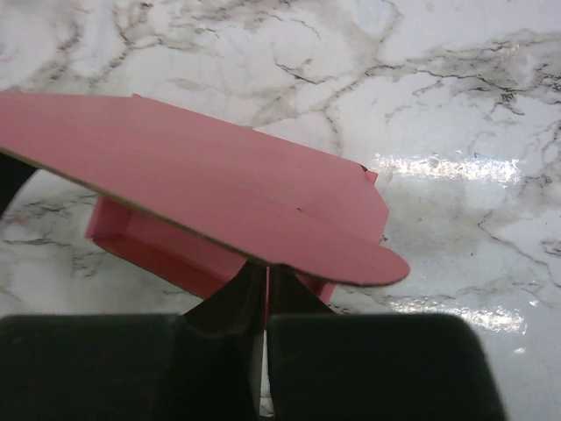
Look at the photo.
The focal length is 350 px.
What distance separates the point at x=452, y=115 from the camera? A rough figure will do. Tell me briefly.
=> From where the picture was taken, the point at x=452, y=115 is about 0.18 m away.
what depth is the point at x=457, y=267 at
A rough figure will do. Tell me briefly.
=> The point at x=457, y=267 sits 0.18 m from the camera.
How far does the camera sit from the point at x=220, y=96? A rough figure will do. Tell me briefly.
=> The range from the camera to the point at x=220, y=96 is 0.20 m.
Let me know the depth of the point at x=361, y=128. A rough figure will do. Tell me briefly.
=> From where the picture was taken, the point at x=361, y=128 is about 0.18 m away.
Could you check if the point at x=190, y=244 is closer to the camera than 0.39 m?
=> yes
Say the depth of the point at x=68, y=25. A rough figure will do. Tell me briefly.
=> From where the picture was taken, the point at x=68, y=25 is about 0.21 m away.
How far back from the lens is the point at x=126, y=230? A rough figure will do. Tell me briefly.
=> The point at x=126, y=230 sits 0.20 m from the camera.
